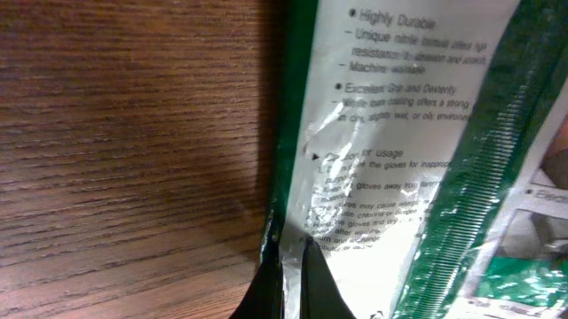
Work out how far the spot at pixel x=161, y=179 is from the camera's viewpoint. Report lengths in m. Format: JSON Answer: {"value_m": 0.07}
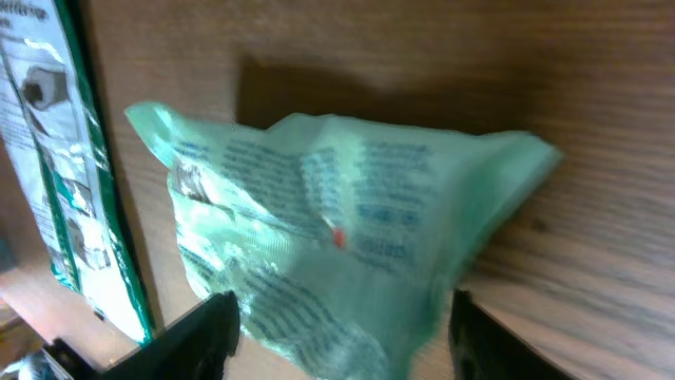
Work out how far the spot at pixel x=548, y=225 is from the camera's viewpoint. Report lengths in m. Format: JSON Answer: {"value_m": 0.08}
